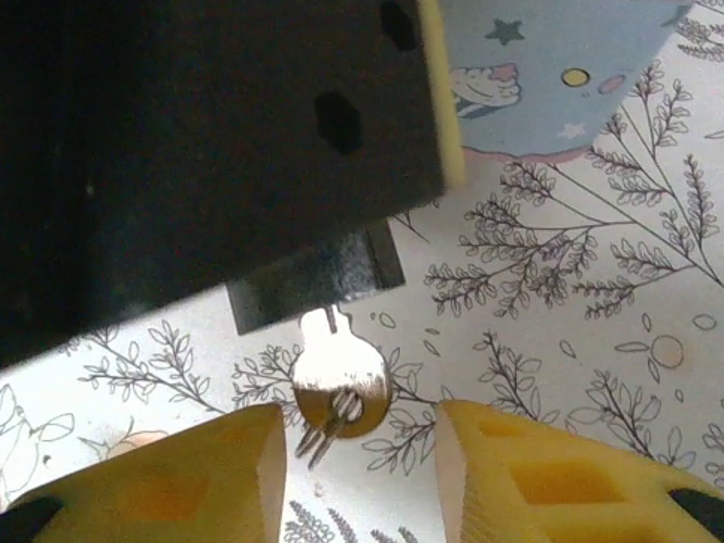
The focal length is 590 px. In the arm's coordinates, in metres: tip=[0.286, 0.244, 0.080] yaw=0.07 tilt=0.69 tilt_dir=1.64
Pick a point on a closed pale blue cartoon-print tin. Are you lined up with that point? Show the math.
Closed pale blue cartoon-print tin: pixel (544, 46)
Going straight down, the gripper lands at: (359, 403)
Error right in the picture ≈ 0.034 m
Error up in the picture ≈ 0.065 m
Picture right, in the arm's axes = (cos(yaw), sin(yaw)) = (cos(0.07), sin(0.07)) = (0.998, 0.070)
Picture up, in the arm's axes = (-sin(yaw), cos(yaw)) = (-0.070, 0.998)
Move = error right × picture right + error up × picture up = 0.034 × (0.998, 0.070) + 0.065 × (-0.070, 0.998) = (0.029, 0.067) m
New position = tip + move = (0.286, 0.244) + (0.029, 0.067) = (0.315, 0.311) m
Distance to move = √(0.029² + 0.067²) = 0.073 m
Lined up (within 0.02 m)? 0.073 ≥ 0.02, so no
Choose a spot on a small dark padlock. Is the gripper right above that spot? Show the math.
Small dark padlock: pixel (315, 281)
Going straight down, the gripper lands at: (359, 403)
Error right in the picture ≈ -0.007 m
Error up in the picture ≈ 0.023 m
Picture right, in the arm's axes = (cos(yaw), sin(yaw)) = (cos(0.07), sin(0.07)) = (0.998, 0.070)
Picture up, in the arm's axes = (-sin(yaw), cos(yaw)) = (-0.070, 0.998)
Move = error right × picture right + error up × picture up = -0.007 × (0.998, 0.070) + 0.023 × (-0.070, 0.998) = (-0.009, 0.022) m
New position = tip + move = (0.286, 0.244) + (-0.009, 0.022) = (0.277, 0.266) m
Distance to move = √((-0.009)² + 0.022²) = 0.024 m
Lined up (within 0.02 m)? 0.024 ≥ 0.02, so no
